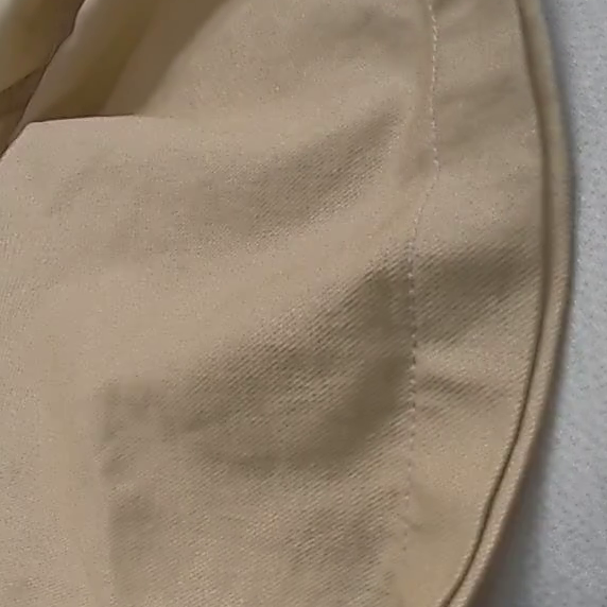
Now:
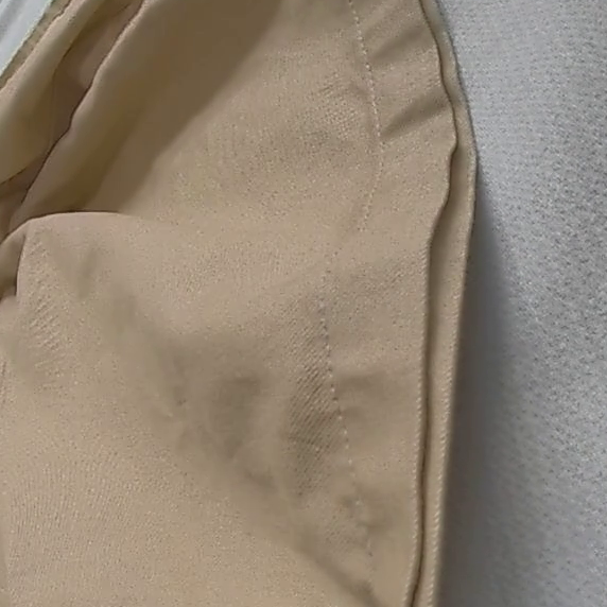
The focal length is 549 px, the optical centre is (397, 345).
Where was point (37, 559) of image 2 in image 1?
[7, 515]
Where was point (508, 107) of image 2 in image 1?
out of view
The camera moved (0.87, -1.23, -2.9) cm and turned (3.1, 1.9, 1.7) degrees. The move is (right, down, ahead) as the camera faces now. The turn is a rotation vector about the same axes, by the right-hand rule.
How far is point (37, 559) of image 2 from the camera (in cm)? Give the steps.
Same point in image 1: (7, 515)
Lens distortion: too large to triangulate
Depth ≈ 12.8 cm
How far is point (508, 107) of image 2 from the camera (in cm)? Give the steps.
Same point in image 1: out of view, so can't triangulate
Depth ≈ 10.6 cm
